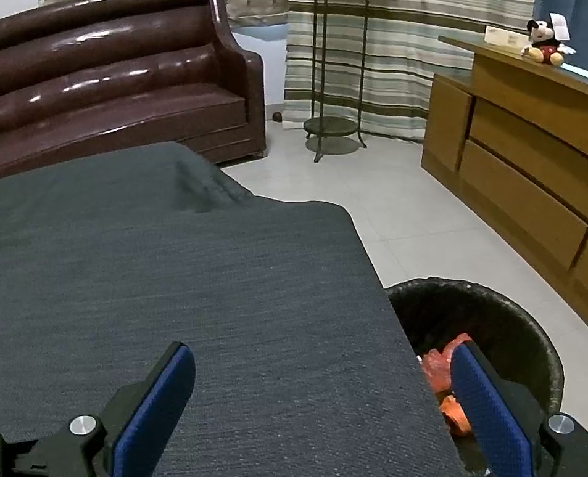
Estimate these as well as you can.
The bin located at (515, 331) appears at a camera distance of 368 millimeters.
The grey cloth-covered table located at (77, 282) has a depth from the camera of 274 millimeters.
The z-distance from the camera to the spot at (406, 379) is 201 millimeters.
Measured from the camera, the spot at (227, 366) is 214 millimeters away.
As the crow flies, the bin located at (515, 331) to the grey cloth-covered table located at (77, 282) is 441 millimeters.
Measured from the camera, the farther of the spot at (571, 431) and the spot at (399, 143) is the spot at (399, 143).
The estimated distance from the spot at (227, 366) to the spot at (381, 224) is 1262 millimeters.
